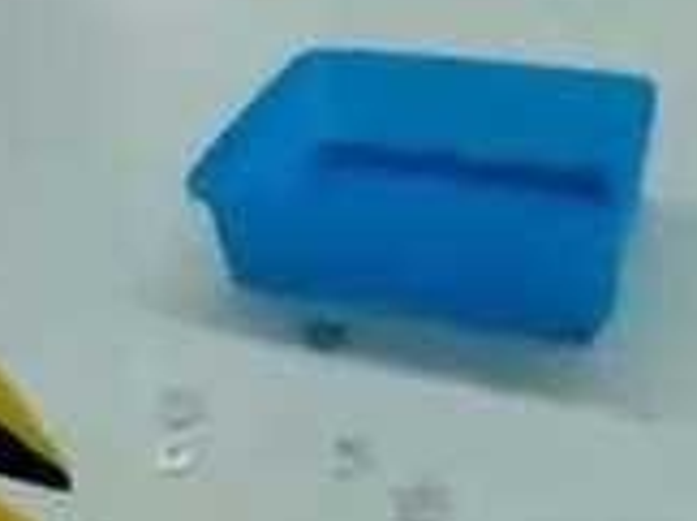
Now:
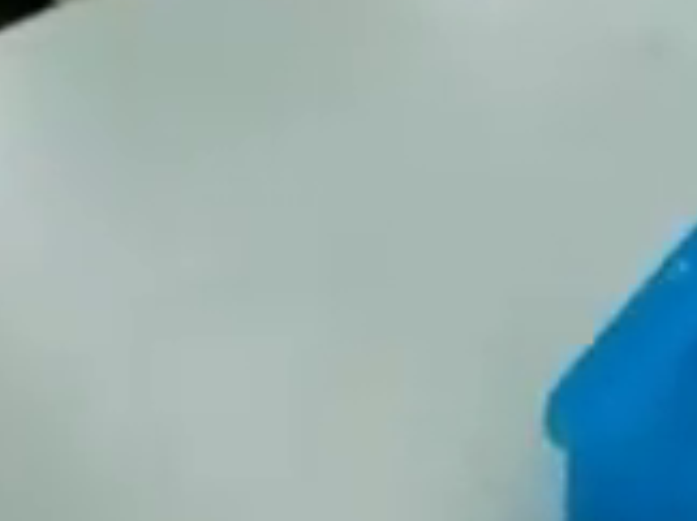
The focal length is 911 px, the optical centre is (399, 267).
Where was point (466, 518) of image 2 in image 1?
[159, 290]
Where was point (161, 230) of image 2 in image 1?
out of view
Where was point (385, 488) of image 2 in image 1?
[100, 287]
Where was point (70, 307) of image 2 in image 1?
out of view
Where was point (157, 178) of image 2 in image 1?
out of view
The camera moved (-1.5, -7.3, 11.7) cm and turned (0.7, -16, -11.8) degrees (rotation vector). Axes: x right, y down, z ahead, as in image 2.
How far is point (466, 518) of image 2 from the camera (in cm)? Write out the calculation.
Same point in image 1: (159, 290)
Lens distortion: too large to triangulate
Depth by eye ≈ 27.3 cm
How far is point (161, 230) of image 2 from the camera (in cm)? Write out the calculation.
Same point in image 1: out of view, so can't triangulate
Depth by eye ≈ 42.1 cm
